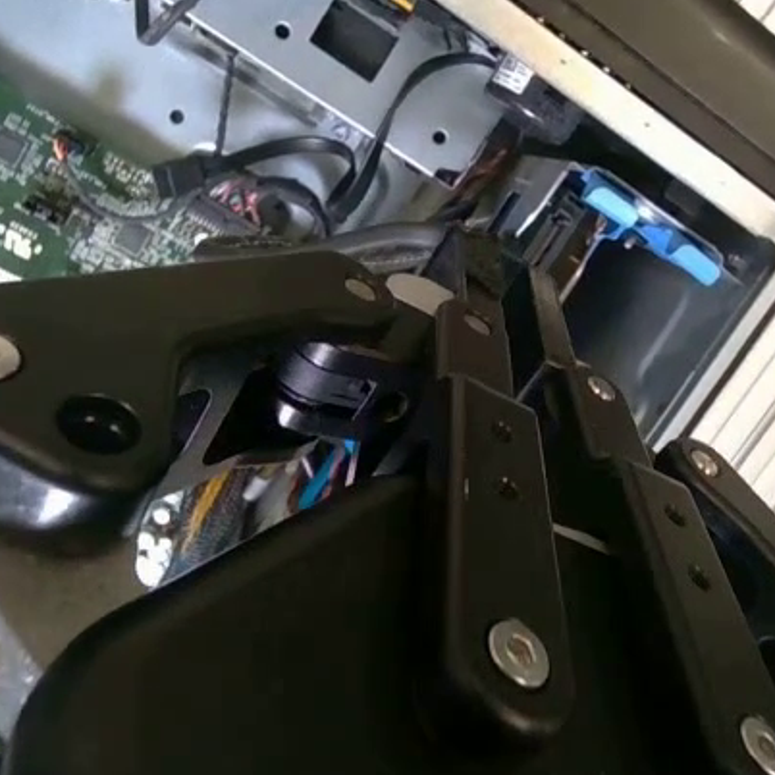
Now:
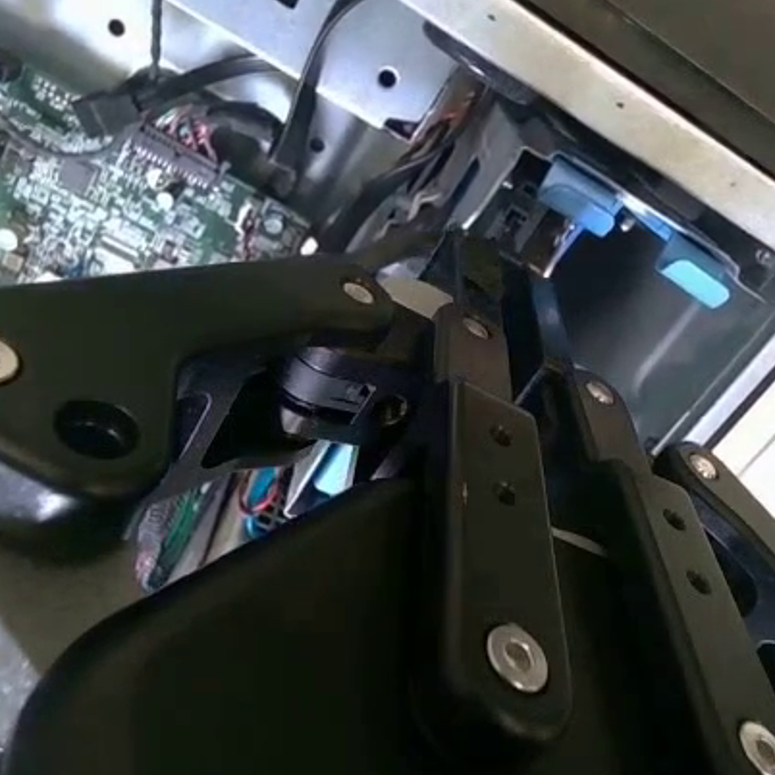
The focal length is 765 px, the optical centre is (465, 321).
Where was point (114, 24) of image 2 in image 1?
[175, 113]
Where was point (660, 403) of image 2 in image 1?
[665, 380]
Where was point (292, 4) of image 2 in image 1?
[370, 79]
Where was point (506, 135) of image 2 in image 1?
[548, 166]
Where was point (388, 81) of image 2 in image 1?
[440, 140]
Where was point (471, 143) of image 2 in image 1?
[510, 182]
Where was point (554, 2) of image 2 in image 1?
[604, 54]
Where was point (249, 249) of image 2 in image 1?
hidden
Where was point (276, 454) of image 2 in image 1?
on the gripper
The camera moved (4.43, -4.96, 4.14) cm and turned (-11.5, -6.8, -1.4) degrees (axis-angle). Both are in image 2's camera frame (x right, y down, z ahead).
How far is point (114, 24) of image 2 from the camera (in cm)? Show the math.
Same point in image 1: (175, 113)
Lens distortion: small
Corrected for the turn = (175, 113) rotated by (11.5, 6.8, 1.4) degrees = (264, -59)
Disparity in x = 264 - 114 = 150 px
Pixels from centre = 264 - 465 = -201 px
Depth = (focal length × move right - pixels from centre × move ahead) / disparity = (765 × 4.43 - (-201) × 4.14) / 150 = (3388.95 - (-832.14)) / 150 = 4221.09 / 150 = 28.1 cm
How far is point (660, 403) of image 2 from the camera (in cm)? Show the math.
Same point in image 1: (665, 380)
Lens distortion: small
Corrected for the turn = (665, 380) rotated by (11.5, 6.8, 1.4) degrees = (767, 231)
Disparity in y = 231 - 403 = -172 px
Pixels from centre = 231 - 321 = -90 px
Depth = (focal length × move down - pixels from centre × move ahead) / disparity = (765 × (-4.96) - (-90) × 4.14) / (-172) = (-3794.4 - (-372.6)) / (-172) = -3421.8 / (-172) = 19.9 cm
